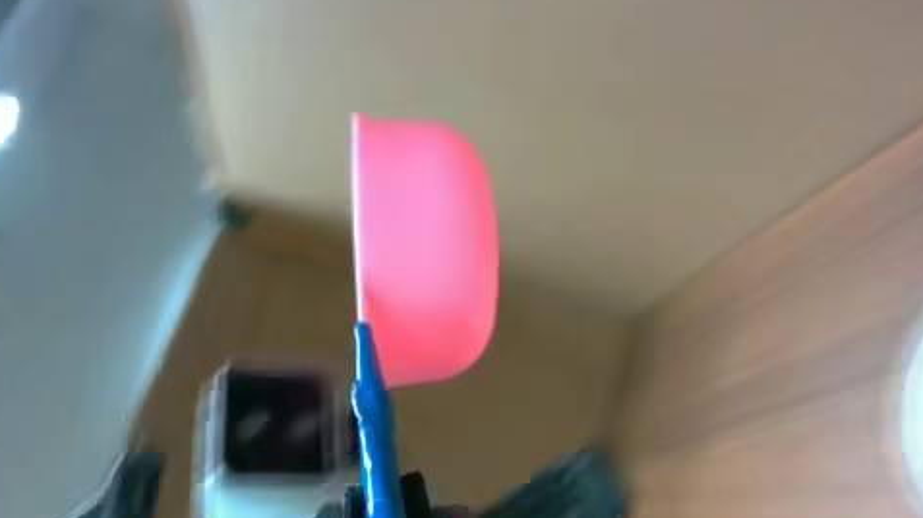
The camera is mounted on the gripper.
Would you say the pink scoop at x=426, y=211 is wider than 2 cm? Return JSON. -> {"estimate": true}
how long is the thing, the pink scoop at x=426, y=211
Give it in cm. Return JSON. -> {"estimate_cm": 6.0}
